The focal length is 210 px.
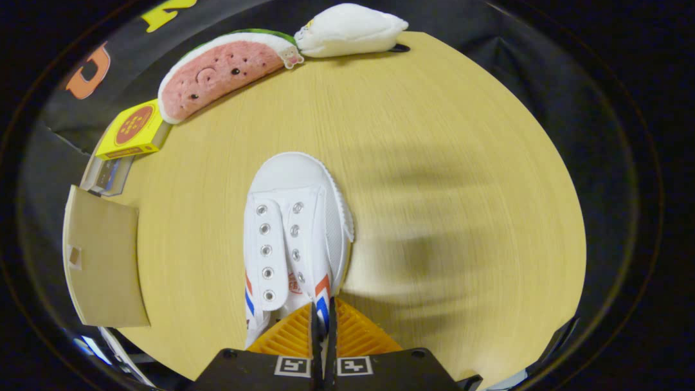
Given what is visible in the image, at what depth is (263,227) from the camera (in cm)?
14.3

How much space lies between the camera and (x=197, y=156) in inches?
10.10

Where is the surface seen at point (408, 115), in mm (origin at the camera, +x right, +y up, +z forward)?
(74, 111, 225)

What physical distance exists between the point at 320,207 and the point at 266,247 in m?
0.05

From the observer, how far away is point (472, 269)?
147mm

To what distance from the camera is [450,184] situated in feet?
0.60

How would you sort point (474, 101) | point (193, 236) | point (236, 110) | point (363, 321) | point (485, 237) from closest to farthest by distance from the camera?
point (363, 321) → point (485, 237) → point (193, 236) → point (474, 101) → point (236, 110)

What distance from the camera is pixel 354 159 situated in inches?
8.15

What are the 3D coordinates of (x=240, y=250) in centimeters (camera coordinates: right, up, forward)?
(-10.8, -6.3, 18.4)

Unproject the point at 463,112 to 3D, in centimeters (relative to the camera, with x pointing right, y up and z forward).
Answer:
(15.4, 12.9, 22.1)

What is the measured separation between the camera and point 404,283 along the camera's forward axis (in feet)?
0.50

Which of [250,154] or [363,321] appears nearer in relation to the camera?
[363,321]

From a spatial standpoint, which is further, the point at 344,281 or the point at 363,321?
the point at 344,281

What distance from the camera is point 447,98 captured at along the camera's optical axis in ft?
0.77

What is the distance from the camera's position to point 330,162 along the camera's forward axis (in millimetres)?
209

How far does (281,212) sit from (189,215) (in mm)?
170

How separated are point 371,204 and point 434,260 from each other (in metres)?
0.08

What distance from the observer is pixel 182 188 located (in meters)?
0.24

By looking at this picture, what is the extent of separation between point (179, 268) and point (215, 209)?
10.9cm

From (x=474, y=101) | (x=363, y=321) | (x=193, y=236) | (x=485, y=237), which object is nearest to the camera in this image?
(x=363, y=321)

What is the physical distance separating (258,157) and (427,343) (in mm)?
288

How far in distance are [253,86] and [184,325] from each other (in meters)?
0.46

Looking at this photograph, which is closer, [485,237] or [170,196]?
[485,237]
